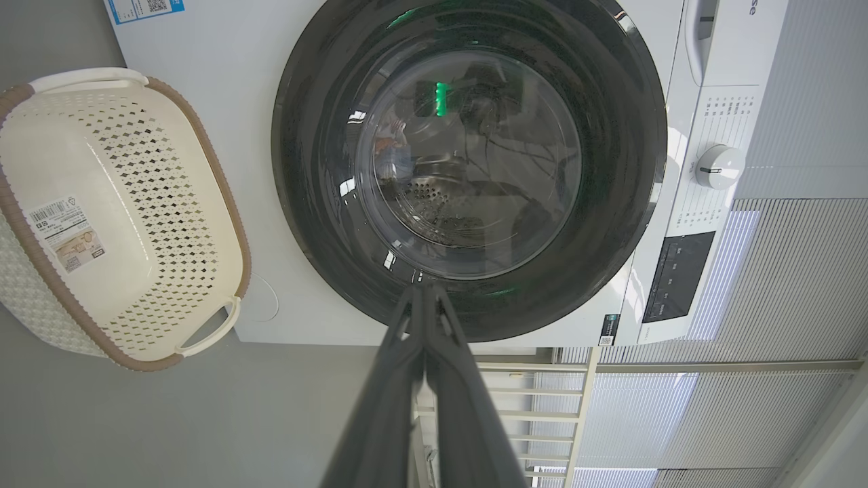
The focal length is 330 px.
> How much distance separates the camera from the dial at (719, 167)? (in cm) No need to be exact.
37cm
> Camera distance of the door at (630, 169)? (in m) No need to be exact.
0.37m
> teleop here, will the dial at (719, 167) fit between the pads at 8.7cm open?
Yes
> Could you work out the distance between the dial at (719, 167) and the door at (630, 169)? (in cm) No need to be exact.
10cm
